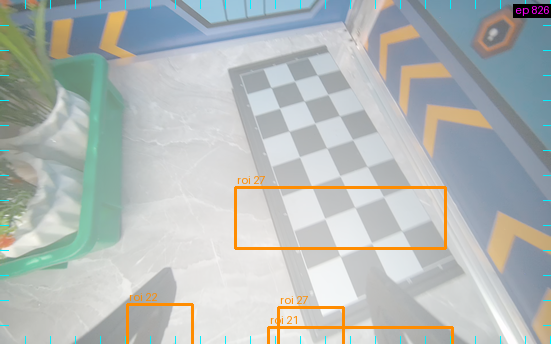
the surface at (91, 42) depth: 340 mm
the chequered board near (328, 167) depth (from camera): 226 mm
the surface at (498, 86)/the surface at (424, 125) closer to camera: the surface at (498, 86)
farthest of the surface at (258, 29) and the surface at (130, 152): the surface at (258, 29)
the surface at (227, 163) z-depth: 269 mm
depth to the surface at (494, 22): 217 mm
